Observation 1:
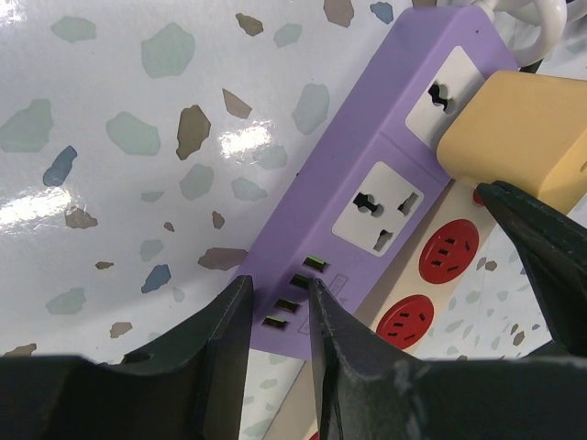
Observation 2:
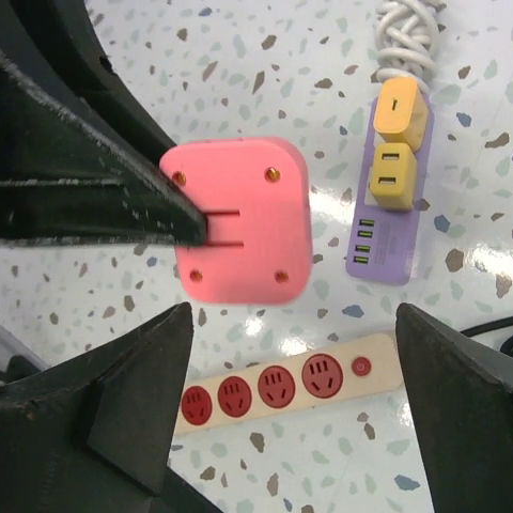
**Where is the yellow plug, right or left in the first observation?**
right

